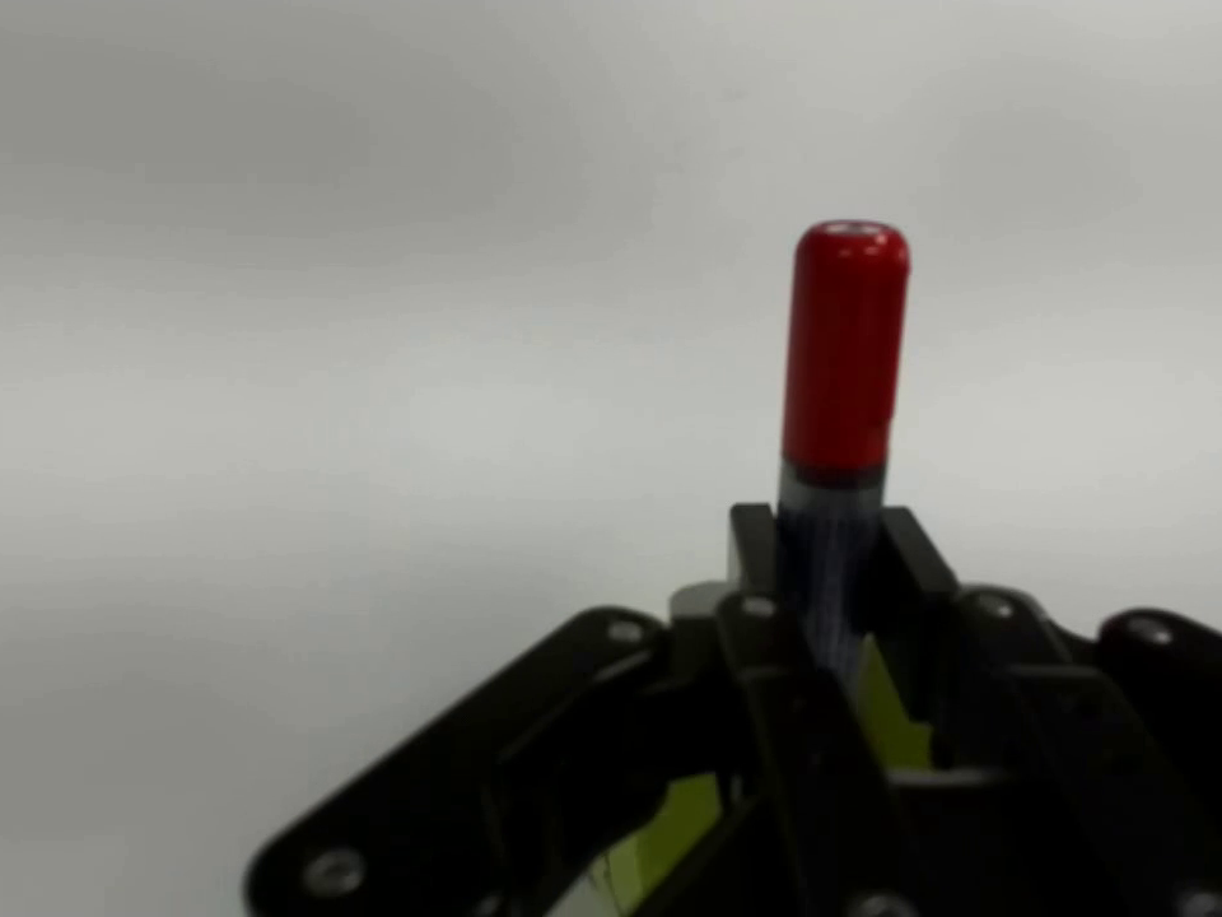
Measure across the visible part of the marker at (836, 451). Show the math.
Physical span ≈ 1.6 cm
Opposite edges: (782, 446), (886, 457)
Apparent span = sqrt((886 - 782)^2 + (457 - 446)^2) = 105 px
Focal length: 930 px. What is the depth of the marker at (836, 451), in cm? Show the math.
Distance from the camera = focal length * physical span / apparent span = 930 * 1.6 / 105 = 14.2 cm
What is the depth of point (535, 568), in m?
0.274
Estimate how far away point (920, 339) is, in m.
0.337
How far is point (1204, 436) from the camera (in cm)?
38.0
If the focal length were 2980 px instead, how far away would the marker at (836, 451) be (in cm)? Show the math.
Distance from the camera = focal length * physical span / apparent span = 2980 * 1.6 / 105 = 45.4 cm
